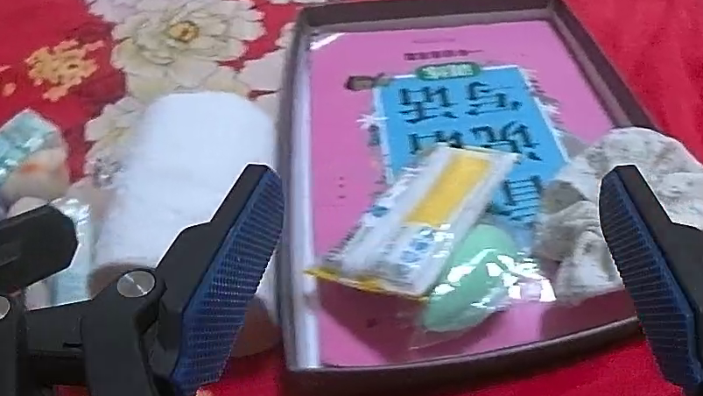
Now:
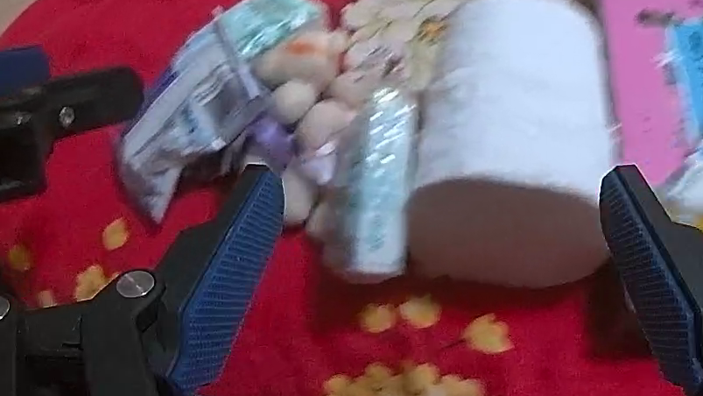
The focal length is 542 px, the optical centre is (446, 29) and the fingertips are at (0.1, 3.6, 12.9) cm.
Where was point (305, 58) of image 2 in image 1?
[32, 176]
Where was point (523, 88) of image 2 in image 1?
[167, 183]
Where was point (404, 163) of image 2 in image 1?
[86, 259]
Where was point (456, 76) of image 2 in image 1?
[119, 179]
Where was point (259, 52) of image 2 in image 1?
[6, 175]
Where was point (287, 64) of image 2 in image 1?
[20, 184]
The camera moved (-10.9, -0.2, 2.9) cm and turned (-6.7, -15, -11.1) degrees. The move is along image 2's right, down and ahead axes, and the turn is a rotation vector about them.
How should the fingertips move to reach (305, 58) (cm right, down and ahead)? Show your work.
Match in image 1: (32, 176)
Lens distortion: too large to triangulate
Estimated depth ~ 27.7 cm
Right of the camera = (x - centre x) * depth / focal length = (305 - 446) * 27.7 / 542 = -7.2 cm
Down from the camera = (y - centre y) * depth / focal length = (58 - 29) * 27.7 / 542 = 1.5 cm
From the fingertips = (right, down, depth) - fingertips = (-7.2, 1.5, 27.7) - (0.1, 3.6, 12.9) = (-7.3, -2.1, 14.8) cm
Between the fingers? no
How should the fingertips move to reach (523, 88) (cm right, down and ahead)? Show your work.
Match in image 1: (167, 183)
Lens distortion: too large to triangulate
Estimated depth ~ 22.6 cm
Right of the camera = (x - centre x) * depth / focal length = (523 - 446) * 22.6 / 542 = 3.2 cm
Down from the camera = (y - centre y) * depth / focal length = (88 - 29) * 22.6 / 542 = 2.5 cm
From the fingertips = (right, down, depth) - fingertips = (3.2, 2.5, 22.6) - (0.1, 3.6, 12.9) = (3.1, -1.1, 9.7) cm
Between the fingers? no
